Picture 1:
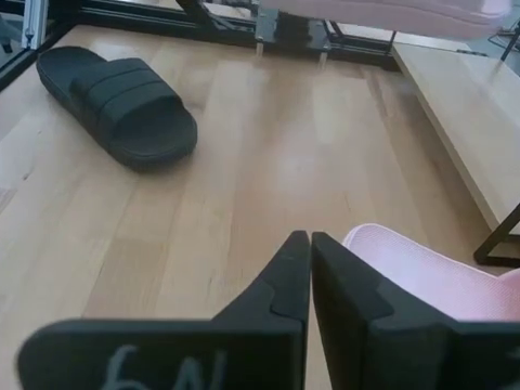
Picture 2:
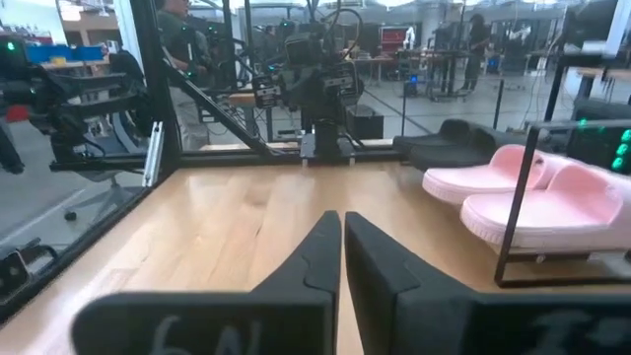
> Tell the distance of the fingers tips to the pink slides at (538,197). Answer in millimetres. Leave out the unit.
378
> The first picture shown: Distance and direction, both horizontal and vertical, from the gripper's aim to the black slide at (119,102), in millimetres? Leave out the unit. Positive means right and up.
(-166, +16)
